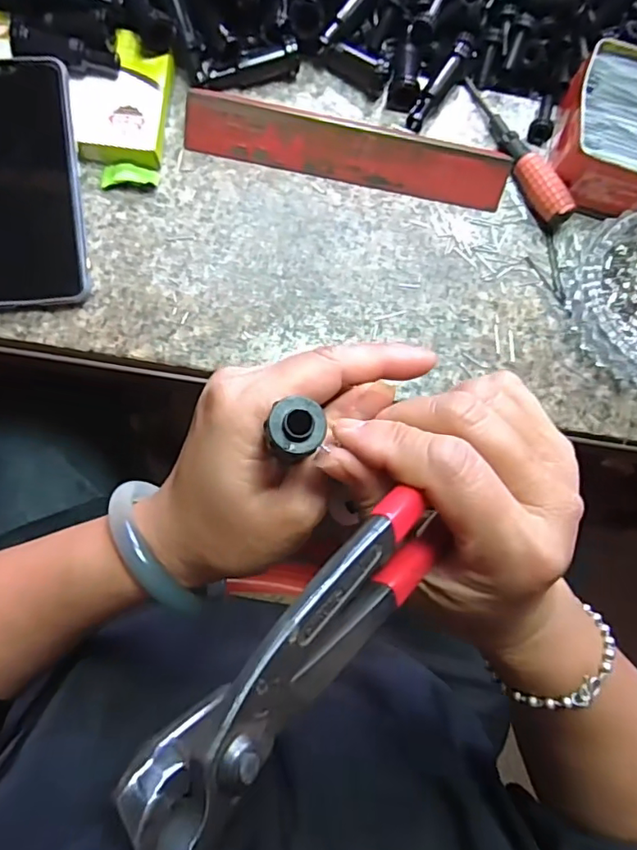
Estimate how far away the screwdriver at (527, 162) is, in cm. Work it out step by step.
Edge pixels: (468, 78), (563, 221)
Real span across the line of sight ≈ 12.6 cm
Span in pixels = sqrt((563 - 468)^2 + (221 - 78)^2) = 172 px
Focal length ≈ 540 px
Distance from the camera = focal length * real span / span in pixels = 540 * 12.6 / 172 = 39.6 cm
